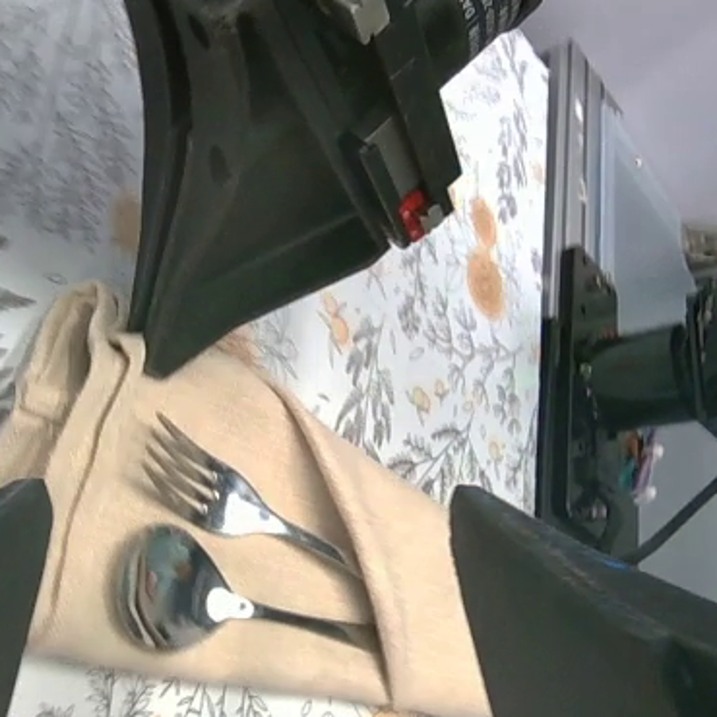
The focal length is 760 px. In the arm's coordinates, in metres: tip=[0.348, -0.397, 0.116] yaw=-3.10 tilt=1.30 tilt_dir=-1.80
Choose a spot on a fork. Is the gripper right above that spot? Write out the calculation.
Fork: at (198, 487)
Spot straight below the gripper: (63, 537)
Gap right in the picture ~ 0.048 m
Gap up in the picture ~ 0.022 m
Picture right, in the arm's axes = (cos(yaw), sin(yaw)) = (cos(-3.10), sin(-3.10)) = (-0.999, -0.042)
Picture up, in the arm's axes = (-sin(yaw), cos(yaw)) = (0.042, -0.999)
Move = gap right * picture right + gap up * picture up = 0.048 * (-0.999, -0.042) + 0.022 * (0.042, -0.999) = (-0.047, -0.024) m
Target = tip + move = (0.348, -0.397) + (-0.047, -0.024) = (0.301, -0.421) m
Distance to move = sqrt((-0.047)**2 + (-0.024)**2) = 0.053 m
Lined up (within 0.02 m)? 0.053 >= 0.02, so no
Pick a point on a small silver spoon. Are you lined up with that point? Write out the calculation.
Small silver spoon: at (177, 599)
Spot straight below the gripper: (63, 537)
Gap right in the picture ~ 0.042 m
Gap up in the picture ~ -0.013 m
Picture right, in the arm's axes = (cos(yaw), sin(yaw)) = (cos(-3.10), sin(-3.10)) = (-0.999, -0.042)
Picture up, in the arm's axes = (-sin(yaw), cos(yaw)) = (0.042, -0.999)
Move = gap right * picture right + gap up * picture up = 0.042 * (-0.999, -0.042) + (-0.013) * (0.042, -0.999) = (-0.043, 0.011) m
Target = tip + move = (0.348, -0.397) + (-0.043, 0.011) = (0.305, -0.386) m
Distance to move = sqrt((-0.043)**2 + 0.011**2) = 0.044 m
Lined up (within 0.02 m)? 0.044 >= 0.02, so no
